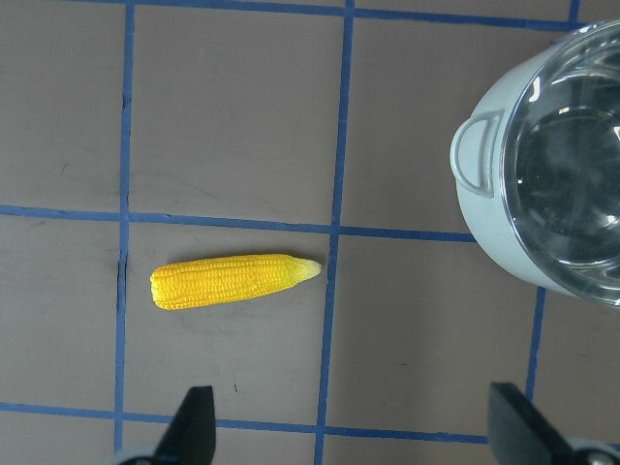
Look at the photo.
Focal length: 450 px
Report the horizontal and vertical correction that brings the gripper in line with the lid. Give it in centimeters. It needs 23.9 centimetres to the right and 9.6 centimetres up.
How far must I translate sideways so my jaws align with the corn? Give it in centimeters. Something like 12.2 centimetres to the left.
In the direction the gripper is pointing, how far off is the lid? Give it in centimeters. About 30.5 centimetres, forward only.
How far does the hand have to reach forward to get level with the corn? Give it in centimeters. The corn is 30.8 centimetres ahead.
